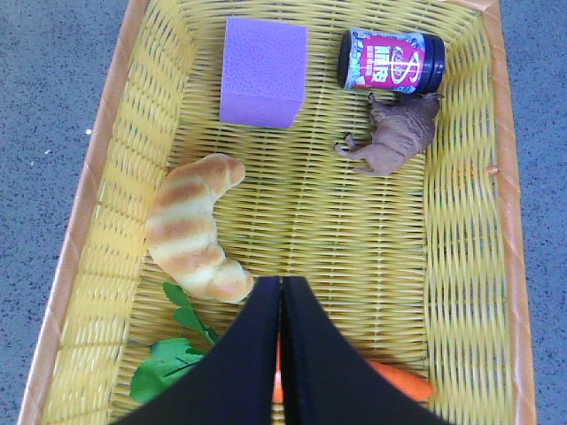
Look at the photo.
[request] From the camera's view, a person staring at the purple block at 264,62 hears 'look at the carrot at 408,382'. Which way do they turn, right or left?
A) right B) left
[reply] A) right
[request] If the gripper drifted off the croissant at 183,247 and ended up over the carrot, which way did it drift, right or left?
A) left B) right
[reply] B) right
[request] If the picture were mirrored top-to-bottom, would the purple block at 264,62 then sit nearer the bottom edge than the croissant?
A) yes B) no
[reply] A) yes
